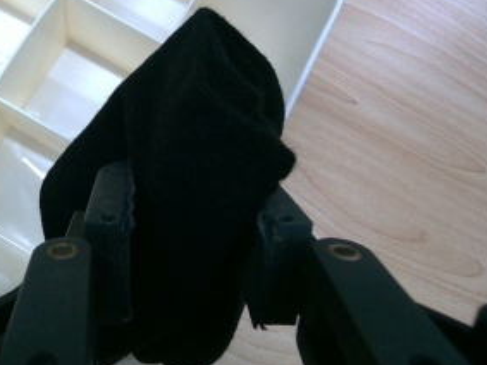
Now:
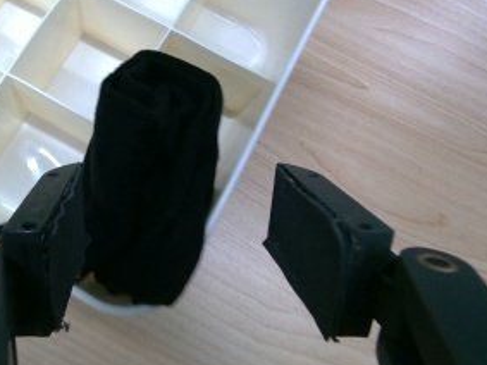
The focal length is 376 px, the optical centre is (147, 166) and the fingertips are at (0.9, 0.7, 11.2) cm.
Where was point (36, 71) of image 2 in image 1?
[22, 82]
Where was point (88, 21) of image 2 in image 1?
[75, 28]
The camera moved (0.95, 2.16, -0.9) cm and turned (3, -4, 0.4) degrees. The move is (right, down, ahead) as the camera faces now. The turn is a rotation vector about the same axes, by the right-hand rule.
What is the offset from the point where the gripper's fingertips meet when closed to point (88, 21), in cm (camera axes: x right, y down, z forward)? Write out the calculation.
Same point in image 1: (75, 28)
Lens distortion: small
Corrected for the turn = (75, 28) rotated by (-3, 4, -0.4) degrees = (102, 52)
Parallax in y = 52 - 21 = 31 px
Pixels from centre = 52 - 166 = -114 px
Depth = (focal length * move down - pixels from centre * move ahead) / parallax = (376 * 2.16 - (-114) * (-0.9)) / 31 = (812.16 - 102.6) / 31 = 709.56 / 31 = 22.9 cm
Right of the camera = (x - centre x) * depth / focal length = (88 - 147) * 22.9 / 376 = -3.6 cm
Down from the camera = (y - centre y) * depth / focal length = (21 - 166) * 22.9 / 376 = -8.8 cm
From the fingertips = (right, down, depth) - fingertips = (-3.6, -8.8, 22.9) - (0.9, 0.7, 11.2) = (-4.5, -9.5, 11.7) cm
Between the fingers? no
